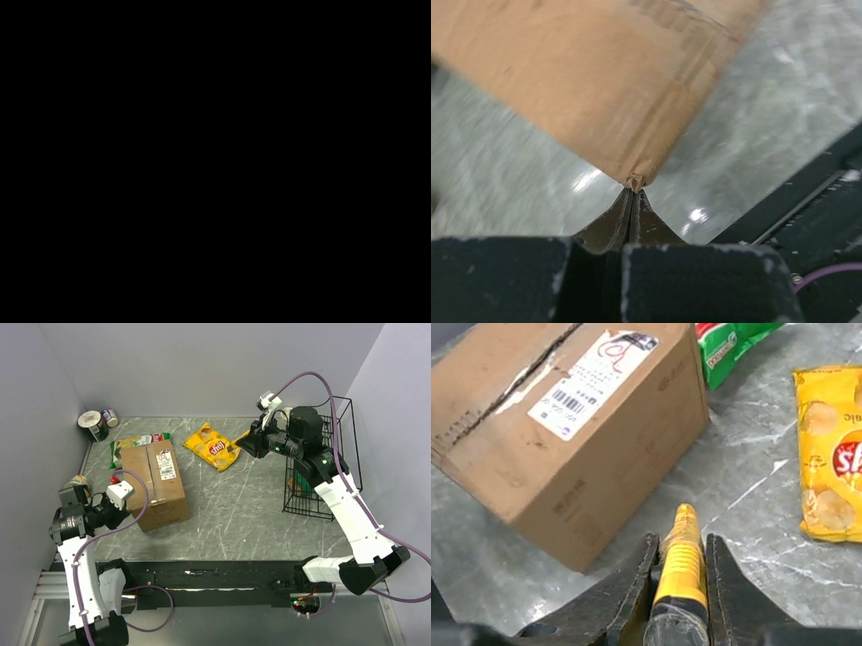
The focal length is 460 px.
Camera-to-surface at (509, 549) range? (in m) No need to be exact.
0.59 meters.
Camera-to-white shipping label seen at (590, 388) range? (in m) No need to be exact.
0.43 meters.
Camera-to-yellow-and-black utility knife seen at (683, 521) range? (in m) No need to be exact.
0.16 meters.
